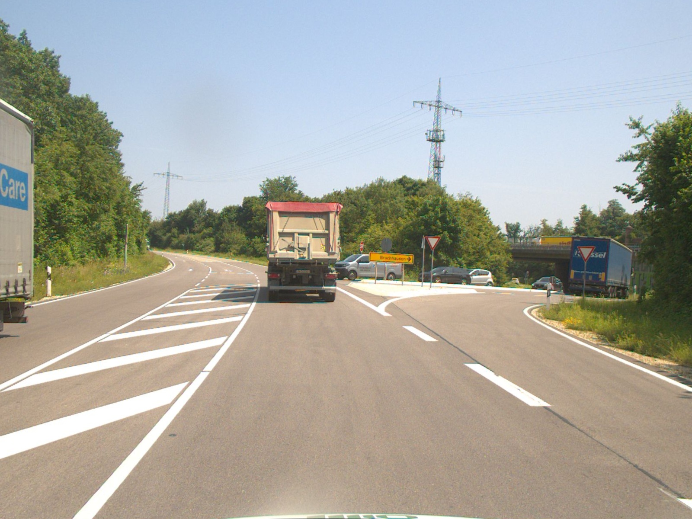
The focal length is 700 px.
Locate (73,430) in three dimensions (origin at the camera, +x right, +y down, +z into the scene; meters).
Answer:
(-2.38, 1.42, 6.05)

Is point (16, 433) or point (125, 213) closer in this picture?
point (16, 433)

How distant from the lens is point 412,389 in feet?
27.6

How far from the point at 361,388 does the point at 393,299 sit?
18503 mm

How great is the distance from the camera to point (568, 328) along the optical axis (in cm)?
1880

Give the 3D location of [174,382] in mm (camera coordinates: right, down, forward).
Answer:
(-2118, 1446, 8566)

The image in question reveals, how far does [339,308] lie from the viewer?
2174 cm

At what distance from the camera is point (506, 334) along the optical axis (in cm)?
1540

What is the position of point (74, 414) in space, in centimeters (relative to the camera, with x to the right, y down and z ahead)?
(-256, 140, 651)

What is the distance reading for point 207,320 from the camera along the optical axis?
16.8m

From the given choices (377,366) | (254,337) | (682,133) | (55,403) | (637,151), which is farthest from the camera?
(637,151)

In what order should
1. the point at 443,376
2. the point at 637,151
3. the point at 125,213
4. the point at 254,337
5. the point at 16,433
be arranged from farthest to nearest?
the point at 125,213, the point at 637,151, the point at 254,337, the point at 443,376, the point at 16,433

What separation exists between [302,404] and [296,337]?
20.7ft

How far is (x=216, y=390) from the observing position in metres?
8.07

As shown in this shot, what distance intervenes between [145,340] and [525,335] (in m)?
8.04

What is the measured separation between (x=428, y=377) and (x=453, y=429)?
275 cm

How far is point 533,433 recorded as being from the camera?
6.30 metres

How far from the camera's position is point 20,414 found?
6.66 meters

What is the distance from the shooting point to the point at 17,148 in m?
12.1

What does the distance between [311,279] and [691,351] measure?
52.7ft

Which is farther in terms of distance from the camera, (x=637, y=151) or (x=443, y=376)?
(x=637, y=151)

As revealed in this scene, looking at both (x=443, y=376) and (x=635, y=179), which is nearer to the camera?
(x=443, y=376)

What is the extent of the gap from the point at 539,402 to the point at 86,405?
481 cm
